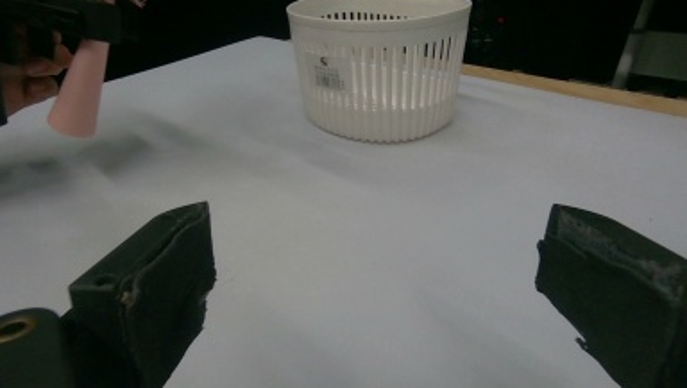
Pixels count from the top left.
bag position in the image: bag not found
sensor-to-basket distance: 29.5 centimeters
